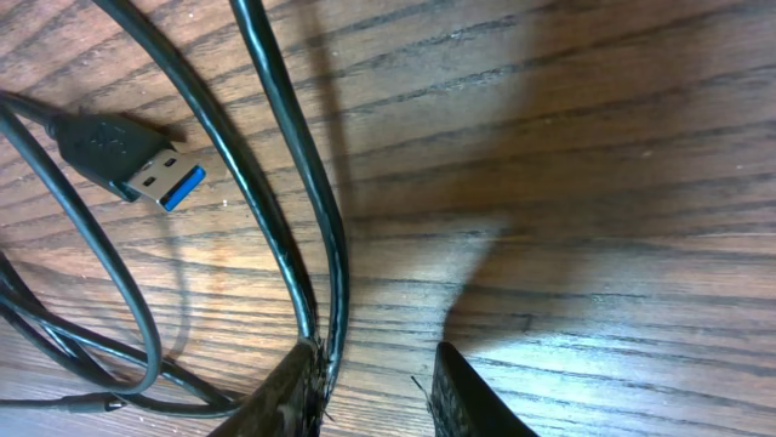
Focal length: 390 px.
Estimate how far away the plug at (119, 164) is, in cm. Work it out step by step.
True span ≈ 1.7 cm
Edge pixels: (106, 188), (141, 125)
Span in pixels = sqrt((141 - 106)^2 + (188 - 125)^2) = 72 px
Depth = focal length * true span / span in pixels = 390 * 1.7 / 72 = 9.2 cm
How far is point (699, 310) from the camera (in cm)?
7.4
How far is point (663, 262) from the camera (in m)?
0.072
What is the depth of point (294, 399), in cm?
6.7
